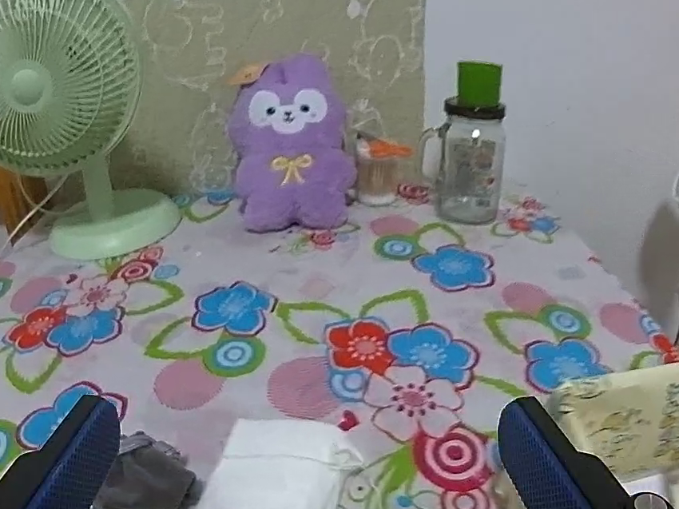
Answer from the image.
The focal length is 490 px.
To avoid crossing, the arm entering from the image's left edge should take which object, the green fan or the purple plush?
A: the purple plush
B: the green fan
B
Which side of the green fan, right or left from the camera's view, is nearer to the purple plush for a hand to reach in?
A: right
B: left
A
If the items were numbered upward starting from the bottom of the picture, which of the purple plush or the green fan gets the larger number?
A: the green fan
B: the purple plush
A
